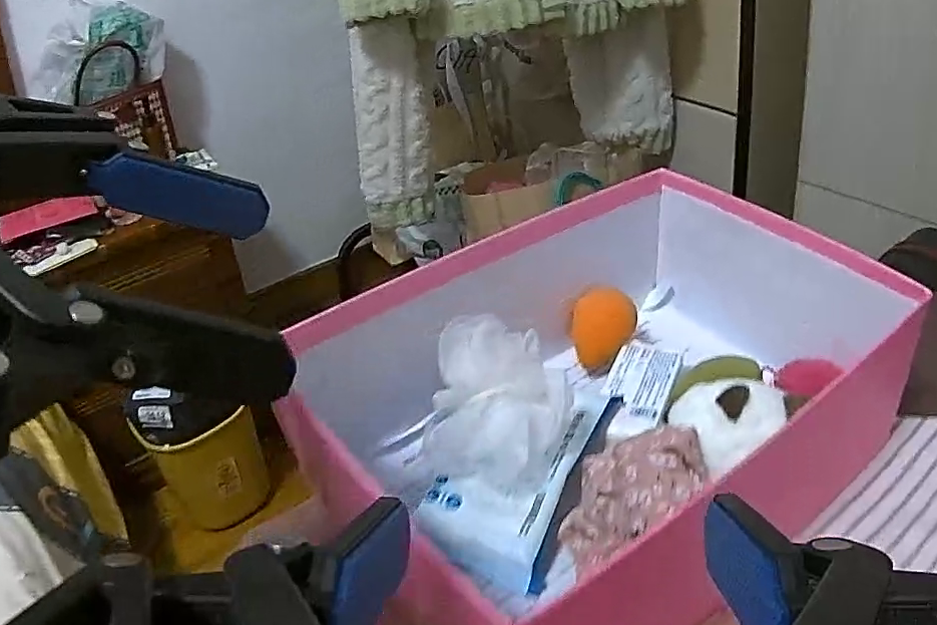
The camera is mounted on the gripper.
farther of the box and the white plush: The white plush
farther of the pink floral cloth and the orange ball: The orange ball
